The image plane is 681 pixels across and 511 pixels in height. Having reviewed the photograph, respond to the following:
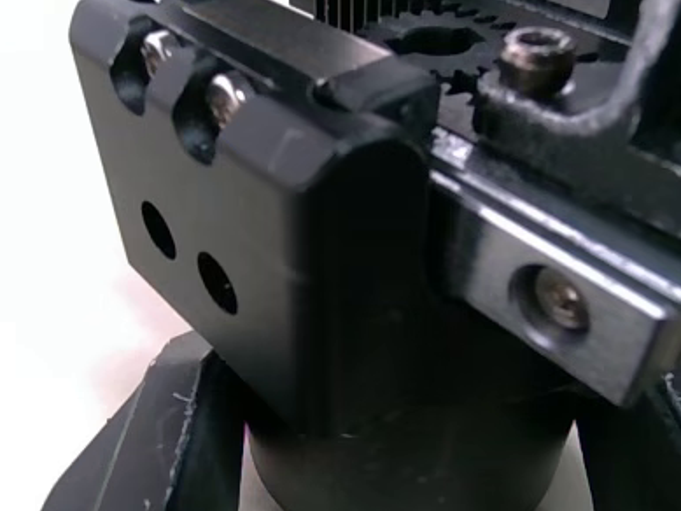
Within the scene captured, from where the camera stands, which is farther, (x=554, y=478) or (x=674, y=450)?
(x=554, y=478)

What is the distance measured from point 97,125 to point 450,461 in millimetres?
49

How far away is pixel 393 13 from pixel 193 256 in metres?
0.036

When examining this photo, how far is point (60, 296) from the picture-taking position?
4.92 inches

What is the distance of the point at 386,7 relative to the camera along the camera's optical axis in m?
0.077

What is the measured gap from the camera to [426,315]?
0.058m

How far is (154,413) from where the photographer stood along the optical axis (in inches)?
2.63

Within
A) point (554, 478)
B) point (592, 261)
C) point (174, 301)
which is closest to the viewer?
point (592, 261)

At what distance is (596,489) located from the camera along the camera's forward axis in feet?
0.255

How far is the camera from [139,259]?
71 millimetres

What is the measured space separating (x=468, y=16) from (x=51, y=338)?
0.283ft

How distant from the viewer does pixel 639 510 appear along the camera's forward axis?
6.8cm

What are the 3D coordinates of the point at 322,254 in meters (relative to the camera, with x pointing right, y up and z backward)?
(-0.001, 0.000, -0.051)

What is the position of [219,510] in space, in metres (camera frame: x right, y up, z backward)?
(-0.013, -0.026, -0.071)

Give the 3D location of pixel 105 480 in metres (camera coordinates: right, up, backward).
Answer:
(-0.021, -0.020, -0.061)

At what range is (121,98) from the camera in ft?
0.203

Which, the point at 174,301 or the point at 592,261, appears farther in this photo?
the point at 174,301

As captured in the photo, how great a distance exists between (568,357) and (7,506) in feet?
0.265

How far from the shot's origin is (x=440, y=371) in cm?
6.2

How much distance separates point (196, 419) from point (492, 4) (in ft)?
0.170

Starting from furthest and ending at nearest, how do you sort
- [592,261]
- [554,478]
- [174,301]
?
[554,478] > [174,301] > [592,261]

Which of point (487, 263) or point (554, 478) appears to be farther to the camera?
point (554, 478)

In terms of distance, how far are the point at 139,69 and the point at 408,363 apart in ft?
0.116
